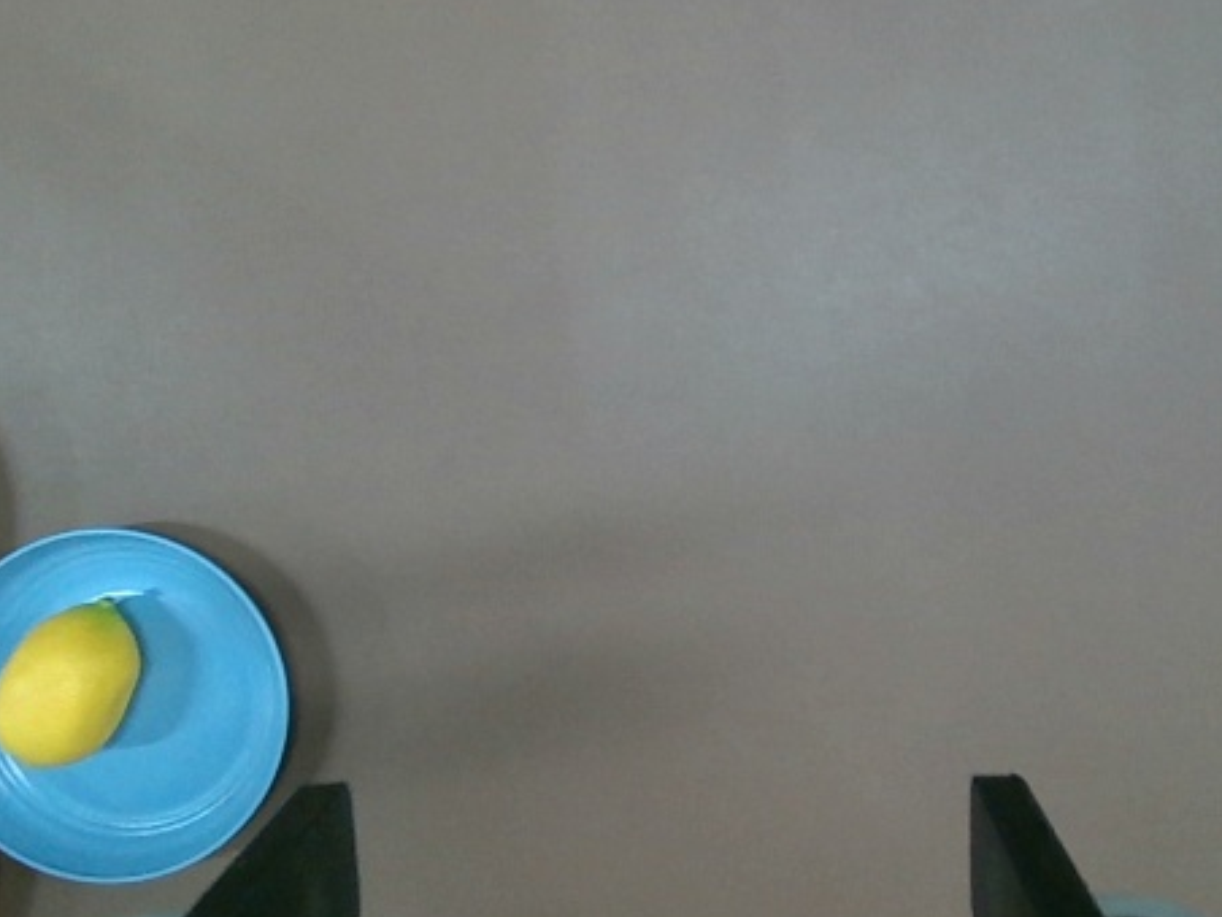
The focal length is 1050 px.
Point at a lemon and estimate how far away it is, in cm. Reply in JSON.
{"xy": [66, 683], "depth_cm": 54.0}
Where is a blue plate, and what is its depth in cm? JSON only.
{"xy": [185, 769], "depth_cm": 58.6}
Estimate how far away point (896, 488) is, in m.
0.599
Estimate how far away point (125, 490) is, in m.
0.592
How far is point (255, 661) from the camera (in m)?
0.580
